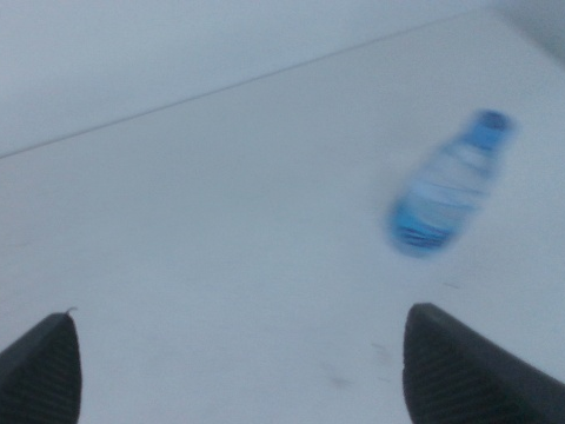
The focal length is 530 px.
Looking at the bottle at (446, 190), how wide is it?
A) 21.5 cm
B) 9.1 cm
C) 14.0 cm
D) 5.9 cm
D
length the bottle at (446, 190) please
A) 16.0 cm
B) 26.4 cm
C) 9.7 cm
A
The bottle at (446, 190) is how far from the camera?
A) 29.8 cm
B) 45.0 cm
B
